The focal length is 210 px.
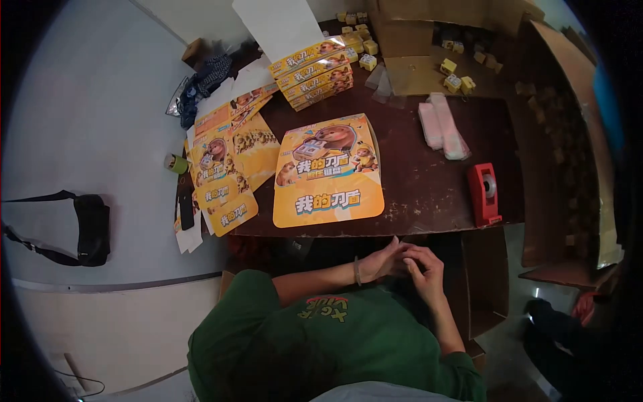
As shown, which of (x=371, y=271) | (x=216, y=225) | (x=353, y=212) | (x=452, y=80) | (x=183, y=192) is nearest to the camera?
(x=353, y=212)

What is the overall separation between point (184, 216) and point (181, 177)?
0.557 feet

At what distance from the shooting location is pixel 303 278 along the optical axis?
419 mm

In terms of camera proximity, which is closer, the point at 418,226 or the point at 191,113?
the point at 418,226

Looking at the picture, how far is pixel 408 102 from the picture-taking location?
512 mm

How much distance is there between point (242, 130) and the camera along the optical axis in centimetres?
62.9

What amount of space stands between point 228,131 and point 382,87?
0.524 metres

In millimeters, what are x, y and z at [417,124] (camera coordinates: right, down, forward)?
(278, -198, 496)

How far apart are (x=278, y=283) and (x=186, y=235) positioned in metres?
0.494

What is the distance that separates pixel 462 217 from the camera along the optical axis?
0.428m

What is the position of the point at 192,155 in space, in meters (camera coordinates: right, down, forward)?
(-0.480, -0.160, 0.685)

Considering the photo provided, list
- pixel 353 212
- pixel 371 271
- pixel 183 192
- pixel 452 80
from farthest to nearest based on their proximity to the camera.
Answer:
1. pixel 183 192
2. pixel 452 80
3. pixel 371 271
4. pixel 353 212

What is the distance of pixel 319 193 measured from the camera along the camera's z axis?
1.182 feet

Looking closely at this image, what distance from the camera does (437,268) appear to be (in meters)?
0.333

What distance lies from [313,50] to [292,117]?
10.50 inches

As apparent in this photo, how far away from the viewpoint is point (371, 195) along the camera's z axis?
0.329 m

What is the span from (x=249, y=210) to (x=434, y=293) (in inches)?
21.19

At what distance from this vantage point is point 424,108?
47.5cm

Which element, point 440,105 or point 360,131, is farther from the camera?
point 440,105

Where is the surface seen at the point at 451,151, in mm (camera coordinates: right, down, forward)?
(346, -116, 438)

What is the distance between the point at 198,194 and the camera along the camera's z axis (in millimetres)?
666

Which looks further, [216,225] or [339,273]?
[216,225]

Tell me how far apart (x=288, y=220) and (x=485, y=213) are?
17.37 inches
